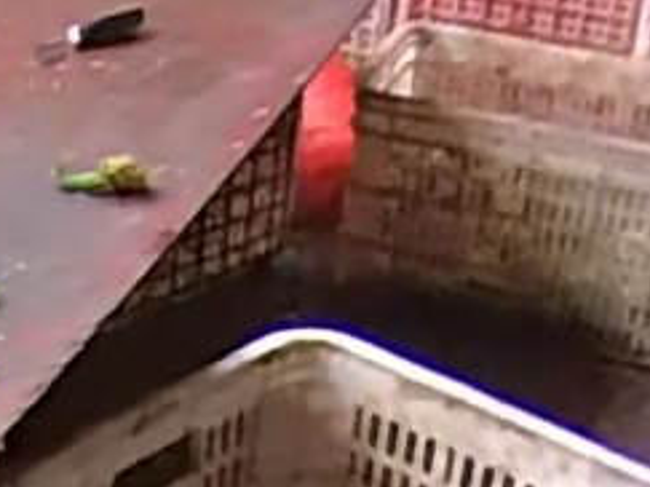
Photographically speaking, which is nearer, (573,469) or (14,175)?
(573,469)

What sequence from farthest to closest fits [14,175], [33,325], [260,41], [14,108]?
[260,41]
[14,108]
[14,175]
[33,325]

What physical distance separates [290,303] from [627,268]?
370 millimetres

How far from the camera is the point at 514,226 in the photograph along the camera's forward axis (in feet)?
5.407

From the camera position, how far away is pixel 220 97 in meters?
1.269

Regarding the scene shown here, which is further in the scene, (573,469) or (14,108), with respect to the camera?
(14,108)

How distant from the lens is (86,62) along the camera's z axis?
53.41 inches

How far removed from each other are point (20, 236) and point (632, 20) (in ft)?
3.509

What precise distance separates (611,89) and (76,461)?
3.650 ft

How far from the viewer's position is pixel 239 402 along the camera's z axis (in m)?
1.031

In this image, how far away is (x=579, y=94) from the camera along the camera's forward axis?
6.159 ft

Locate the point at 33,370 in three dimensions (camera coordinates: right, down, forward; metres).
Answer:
(-0.175, 0.076, 0.890)

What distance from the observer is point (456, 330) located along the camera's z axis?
1.676m

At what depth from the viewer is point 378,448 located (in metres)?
1.099

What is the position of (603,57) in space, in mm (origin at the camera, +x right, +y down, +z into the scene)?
(344, -231, 1872)

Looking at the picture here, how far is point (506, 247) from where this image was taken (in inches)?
65.35

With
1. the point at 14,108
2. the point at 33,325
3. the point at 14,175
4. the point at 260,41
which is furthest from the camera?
the point at 260,41

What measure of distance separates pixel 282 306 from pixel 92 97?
1.410 feet

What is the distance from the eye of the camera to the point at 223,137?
1.206m

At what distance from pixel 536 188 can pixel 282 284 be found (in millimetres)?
294

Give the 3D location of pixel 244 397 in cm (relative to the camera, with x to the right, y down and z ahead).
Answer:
(-5.6, 10.6, 103.4)

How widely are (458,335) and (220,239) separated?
28.8 centimetres
